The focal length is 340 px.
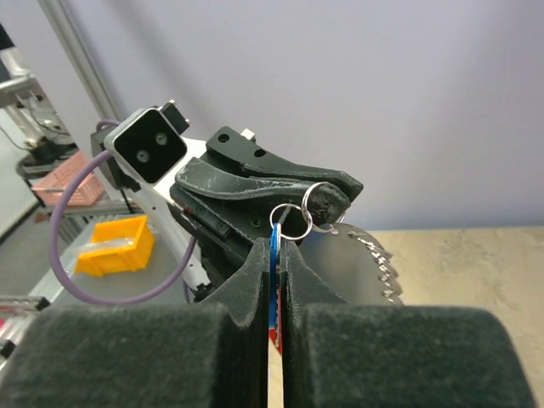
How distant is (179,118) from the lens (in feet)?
0.843

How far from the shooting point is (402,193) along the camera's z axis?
75.8cm

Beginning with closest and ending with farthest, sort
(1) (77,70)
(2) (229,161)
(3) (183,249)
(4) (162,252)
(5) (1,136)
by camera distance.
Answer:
(2) (229,161)
(3) (183,249)
(1) (77,70)
(4) (162,252)
(5) (1,136)

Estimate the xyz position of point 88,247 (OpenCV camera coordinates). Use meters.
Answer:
(-0.465, 0.097, 0.816)

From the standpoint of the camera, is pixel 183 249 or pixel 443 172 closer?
pixel 183 249

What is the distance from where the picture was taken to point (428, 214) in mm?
784

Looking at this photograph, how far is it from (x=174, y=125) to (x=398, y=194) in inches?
24.44

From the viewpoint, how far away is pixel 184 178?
217 mm

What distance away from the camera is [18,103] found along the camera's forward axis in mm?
1108

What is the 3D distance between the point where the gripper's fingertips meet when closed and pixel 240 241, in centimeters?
8.3

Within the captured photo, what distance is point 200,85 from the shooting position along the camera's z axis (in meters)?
0.671

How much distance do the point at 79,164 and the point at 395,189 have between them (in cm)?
128.8

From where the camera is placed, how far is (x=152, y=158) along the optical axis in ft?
0.781

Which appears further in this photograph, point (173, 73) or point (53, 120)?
point (53, 120)

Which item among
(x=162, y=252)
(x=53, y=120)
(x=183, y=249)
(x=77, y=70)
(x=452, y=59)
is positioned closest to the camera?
(x=183, y=249)

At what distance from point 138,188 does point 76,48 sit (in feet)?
1.146

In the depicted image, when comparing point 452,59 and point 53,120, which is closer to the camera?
point 452,59

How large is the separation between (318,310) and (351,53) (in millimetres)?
638

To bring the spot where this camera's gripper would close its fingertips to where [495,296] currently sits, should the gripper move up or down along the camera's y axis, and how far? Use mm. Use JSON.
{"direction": "down", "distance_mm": 145}

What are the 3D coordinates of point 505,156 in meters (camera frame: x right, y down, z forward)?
(0.458, -0.104, 0.663)

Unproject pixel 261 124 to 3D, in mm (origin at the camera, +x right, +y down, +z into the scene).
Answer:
(-34, -177, 706)

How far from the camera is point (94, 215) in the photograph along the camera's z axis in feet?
3.944

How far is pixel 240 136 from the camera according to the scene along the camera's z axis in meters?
0.229

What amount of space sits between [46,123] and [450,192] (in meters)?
1.567

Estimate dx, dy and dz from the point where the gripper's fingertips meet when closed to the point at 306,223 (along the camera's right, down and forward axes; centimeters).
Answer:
(1.6, -0.8, 2.9)

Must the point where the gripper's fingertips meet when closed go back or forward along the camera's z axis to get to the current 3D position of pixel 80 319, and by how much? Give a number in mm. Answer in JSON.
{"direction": "back", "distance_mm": 116}

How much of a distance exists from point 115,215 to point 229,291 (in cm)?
122.8
